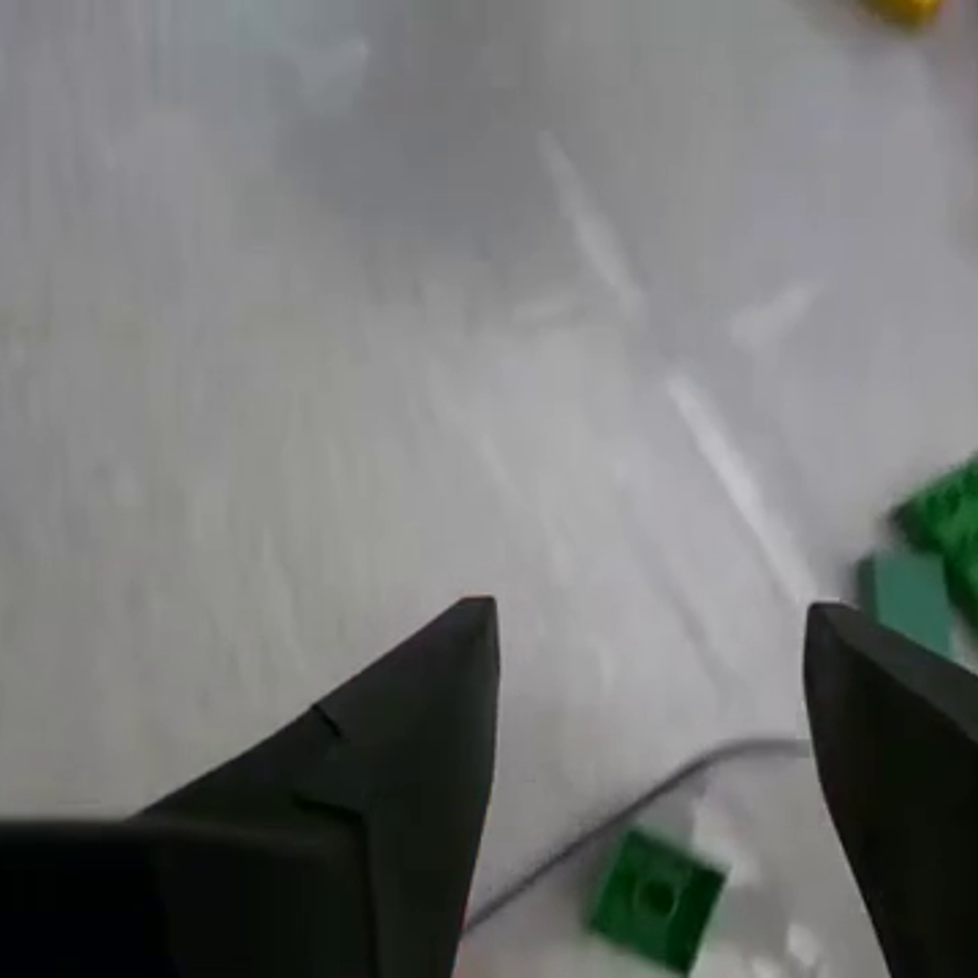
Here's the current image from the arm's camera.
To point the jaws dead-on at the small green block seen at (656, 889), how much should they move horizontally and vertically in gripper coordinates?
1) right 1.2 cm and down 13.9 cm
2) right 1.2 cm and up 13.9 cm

1)

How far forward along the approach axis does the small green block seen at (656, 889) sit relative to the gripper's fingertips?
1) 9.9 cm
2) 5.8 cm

1)

